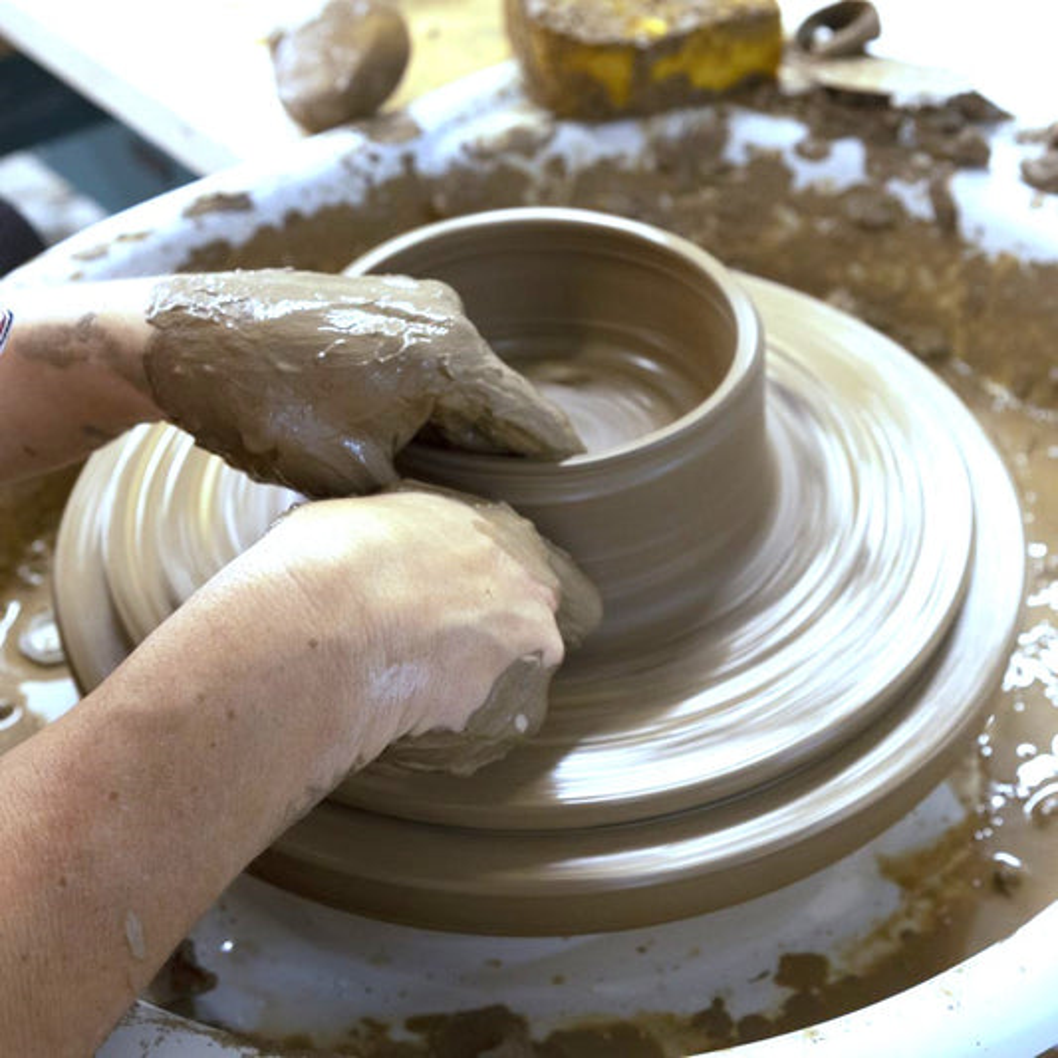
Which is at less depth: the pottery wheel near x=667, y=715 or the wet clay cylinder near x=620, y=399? The pottery wheel
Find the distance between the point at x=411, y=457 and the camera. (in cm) 62.8 cm
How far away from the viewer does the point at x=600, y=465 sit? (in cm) 62.3 cm
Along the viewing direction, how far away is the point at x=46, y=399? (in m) 0.652 m
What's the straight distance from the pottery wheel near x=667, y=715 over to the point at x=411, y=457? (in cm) 11.4 cm
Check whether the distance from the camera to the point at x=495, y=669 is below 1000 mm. Yes
